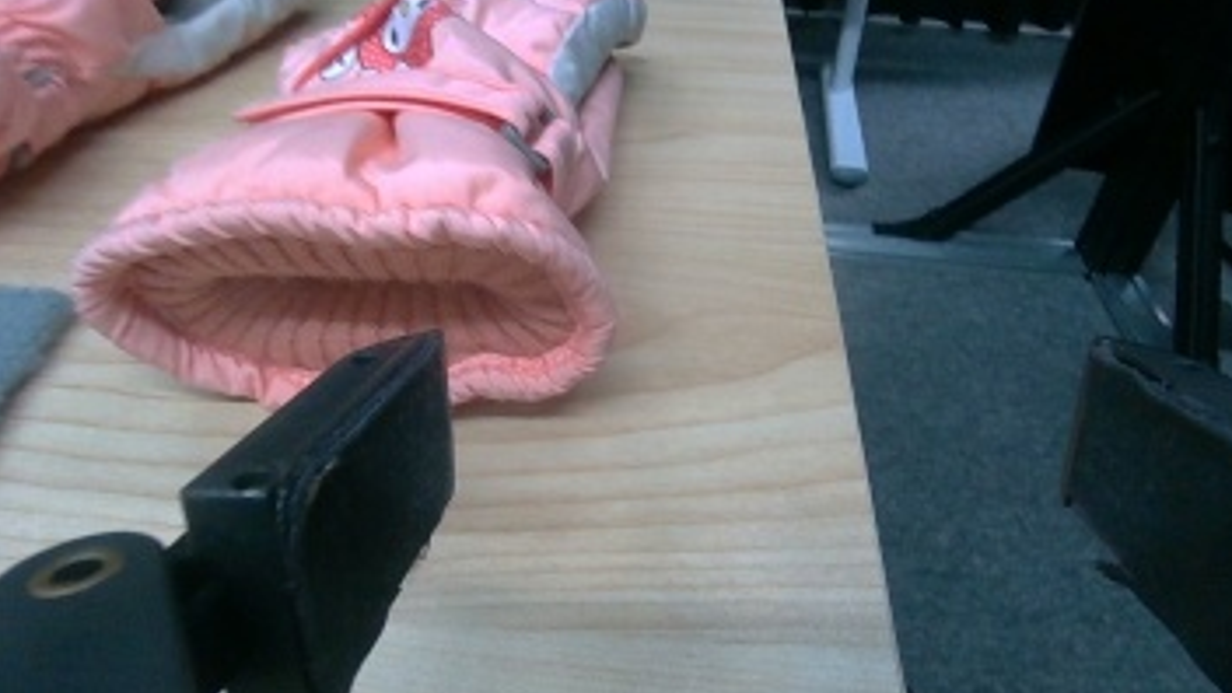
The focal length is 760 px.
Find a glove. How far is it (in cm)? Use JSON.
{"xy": [61, 43], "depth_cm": 22.0}
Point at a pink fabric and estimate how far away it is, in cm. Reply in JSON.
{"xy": [358, 225], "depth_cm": 12.8}
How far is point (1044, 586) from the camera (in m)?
0.83
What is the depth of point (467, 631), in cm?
12.8
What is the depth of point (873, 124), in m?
1.60
